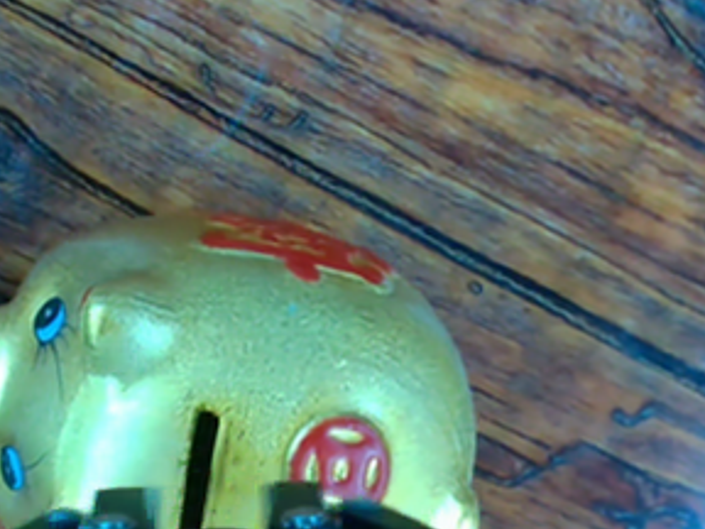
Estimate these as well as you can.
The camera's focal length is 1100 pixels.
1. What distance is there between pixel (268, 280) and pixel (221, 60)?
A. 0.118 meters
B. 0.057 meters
A. 0.118 meters
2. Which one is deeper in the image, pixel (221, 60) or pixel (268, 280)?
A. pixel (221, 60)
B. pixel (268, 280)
A. pixel (221, 60)
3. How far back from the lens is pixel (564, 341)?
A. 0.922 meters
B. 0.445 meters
B. 0.445 meters
